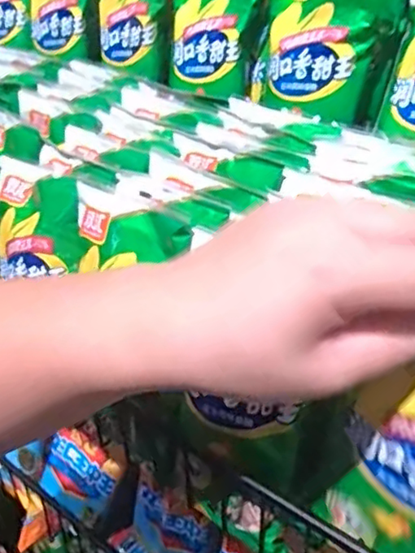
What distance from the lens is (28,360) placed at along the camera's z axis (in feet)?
0.869

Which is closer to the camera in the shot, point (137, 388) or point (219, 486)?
point (137, 388)

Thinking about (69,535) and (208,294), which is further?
(69,535)

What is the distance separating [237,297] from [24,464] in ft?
1.950

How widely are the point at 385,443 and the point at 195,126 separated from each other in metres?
0.313

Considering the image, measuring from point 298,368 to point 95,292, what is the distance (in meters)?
0.094

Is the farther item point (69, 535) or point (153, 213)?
point (69, 535)

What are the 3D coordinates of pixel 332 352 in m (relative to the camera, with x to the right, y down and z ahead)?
(0.046, 0.028, 0.225)

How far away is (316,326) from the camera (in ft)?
0.714

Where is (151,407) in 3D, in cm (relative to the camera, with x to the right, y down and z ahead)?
(-3.9, 9.2, 42.5)

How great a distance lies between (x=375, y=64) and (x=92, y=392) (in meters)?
0.394

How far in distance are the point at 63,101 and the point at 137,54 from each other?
0.343 feet

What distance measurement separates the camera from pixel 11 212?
48.4cm

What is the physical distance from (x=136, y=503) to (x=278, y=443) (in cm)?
32.9

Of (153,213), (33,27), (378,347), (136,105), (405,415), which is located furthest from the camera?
(33,27)

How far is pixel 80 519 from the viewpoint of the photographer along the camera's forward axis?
663 millimetres

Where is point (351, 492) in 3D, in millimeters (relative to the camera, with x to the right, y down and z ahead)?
(76, 114, 324)

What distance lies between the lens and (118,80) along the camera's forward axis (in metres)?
0.596

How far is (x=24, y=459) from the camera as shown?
2.370ft

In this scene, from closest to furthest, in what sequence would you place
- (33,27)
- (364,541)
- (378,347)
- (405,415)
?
1. (378,347)
2. (405,415)
3. (364,541)
4. (33,27)

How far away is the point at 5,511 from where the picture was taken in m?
1.112

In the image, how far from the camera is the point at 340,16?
1.595ft

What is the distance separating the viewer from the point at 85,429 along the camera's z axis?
66.2cm
